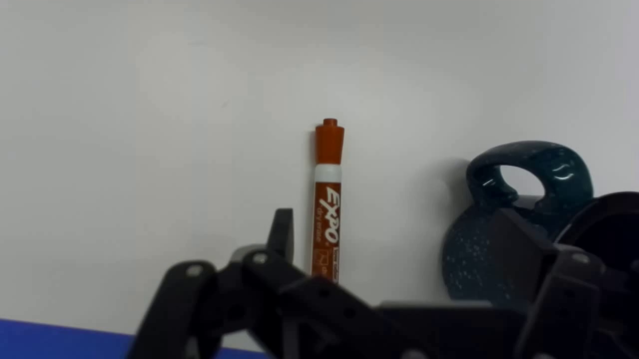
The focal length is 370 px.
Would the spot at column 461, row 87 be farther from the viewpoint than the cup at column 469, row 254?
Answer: Yes.
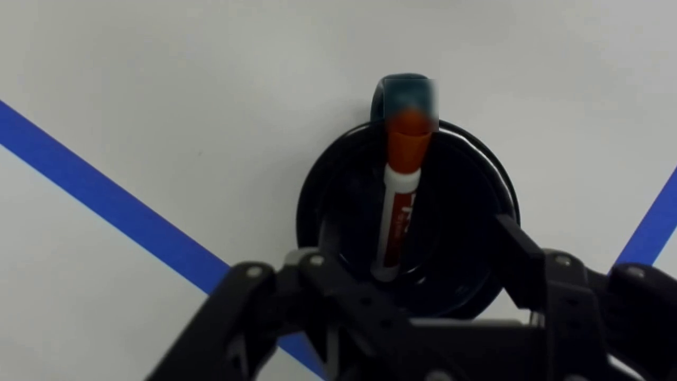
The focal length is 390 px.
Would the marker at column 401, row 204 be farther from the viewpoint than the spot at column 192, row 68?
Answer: No.
